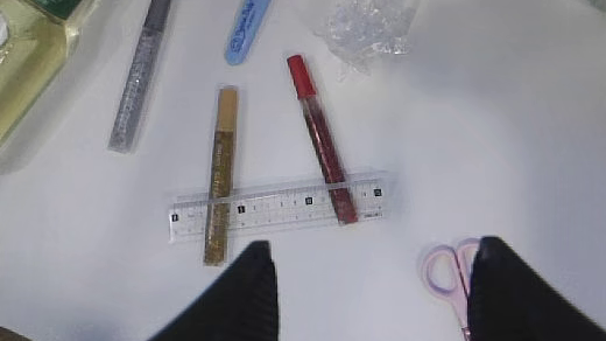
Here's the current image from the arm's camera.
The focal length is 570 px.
What would it take, sideways and vertically, for the arm to point at the pink scissors at pixel x=449, y=275?
[A] 59 mm to the left, 181 mm up
[B] 59 mm to the left, 181 mm down
[C] 59 mm to the right, 181 mm down
[D] 59 mm to the right, 181 mm up
-> C
Going 90 mm along the direction the fingers point: short of the pink scissors at pixel x=449, y=275 still?
[A] Yes
[B] No
-> A
